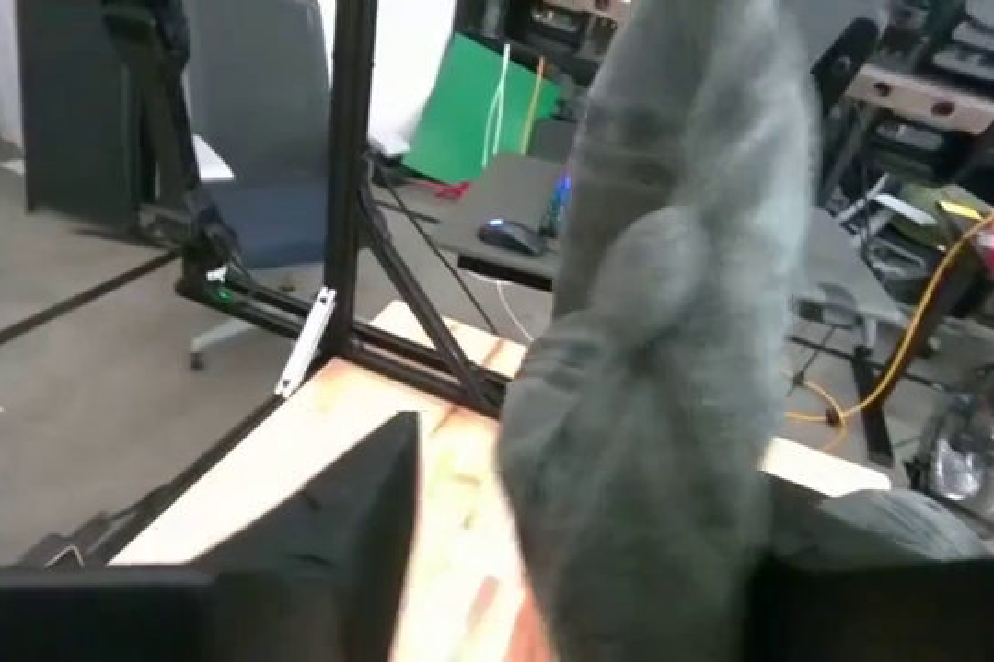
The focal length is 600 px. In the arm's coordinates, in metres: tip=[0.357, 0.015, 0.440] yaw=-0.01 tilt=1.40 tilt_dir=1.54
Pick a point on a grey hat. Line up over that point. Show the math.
Grey hat: pixel (676, 368)
Spot straight below the gripper: (523, 432)
Offset right in the image ≈ 0.008 m
Offset up in the image ≈ -0.028 m, after correcting for the viewing angle (in raw pixels, the point is above the landing spot)
Image right, in the arm's axes = (cos(yaw), sin(yaw)) = (cos(-0.01), sin(-0.01)) = (1.000, -0.010)
Image up, in the arm's axes = (-sin(yaw), cos(yaw)) = (0.010, 1.000)
Move = offset right · image right + offset up · image up = 0.008 · (1.000, -0.010) + (-0.028) · (0.010, 1.000) = (0.008, -0.028) m
New position = tip + move = (0.357, 0.015) + (0.008, -0.028) = (0.365, -0.013) m
Distance to move = √(0.008² + (-0.028)²) = 0.029 m
Lined up before the move (within 0.02 m)? 0.029 ≥ 0.02, so no
